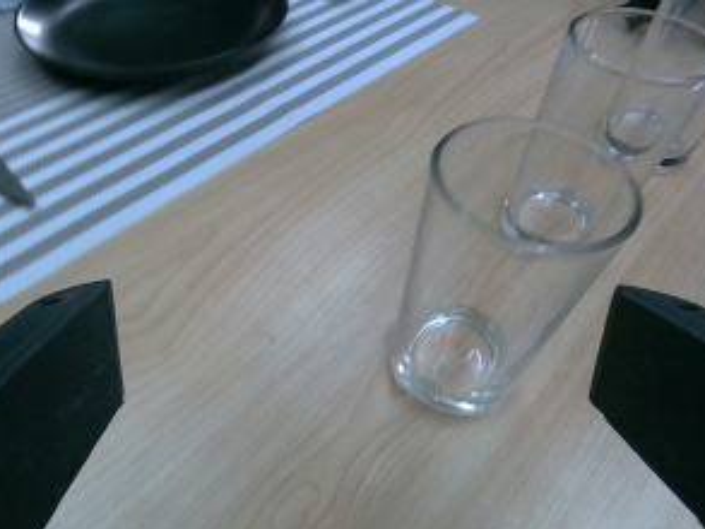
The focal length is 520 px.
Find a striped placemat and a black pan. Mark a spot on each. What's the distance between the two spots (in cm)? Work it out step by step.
Striped placemat: at (107, 150), depth ~ 34.1 cm
Black pan: at (111, 42), depth ~ 41.5 cm
Difference in the image plane ~ 10.9 cm
Depth difference = 41.5 - 34.1 = 7.4 cm
Total distance = sqrt(difference in the image plane**2 + depth difference**2) = sqrt(10.9**2 + 7.4**2) = 13.2 cm
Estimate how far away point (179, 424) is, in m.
0.225
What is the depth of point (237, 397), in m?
0.233
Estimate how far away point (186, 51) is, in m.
0.408
